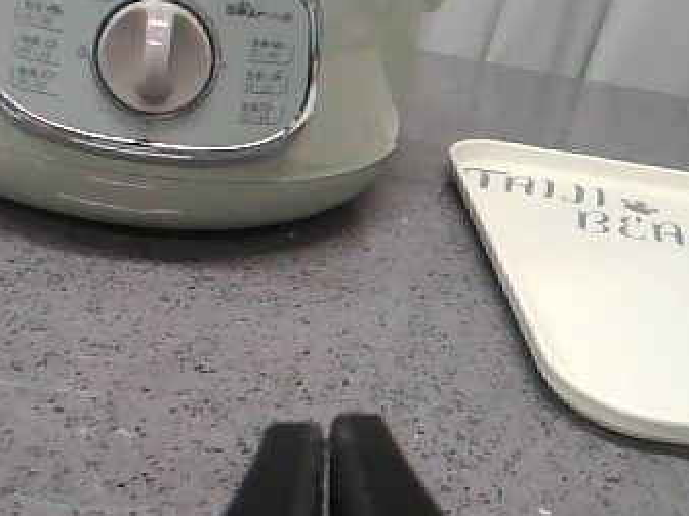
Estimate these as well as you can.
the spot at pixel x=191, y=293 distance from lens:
37.8 centimetres
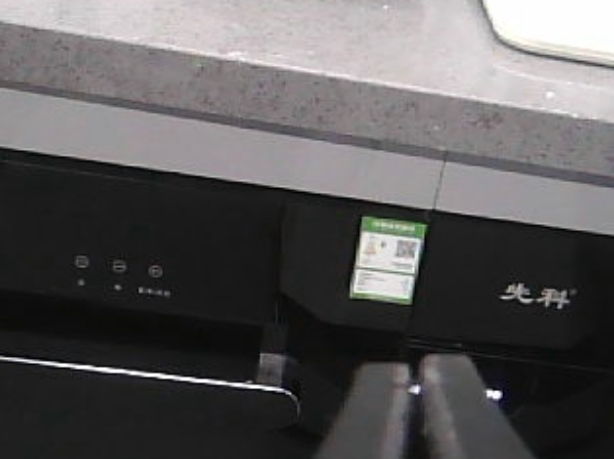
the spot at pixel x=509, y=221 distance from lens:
66.0 centimetres
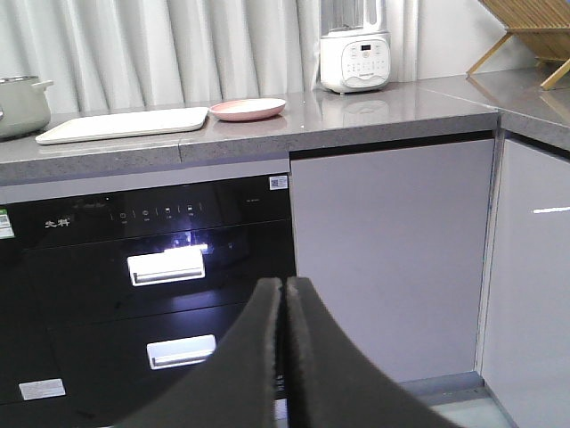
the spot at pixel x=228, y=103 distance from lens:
122.0 centimetres
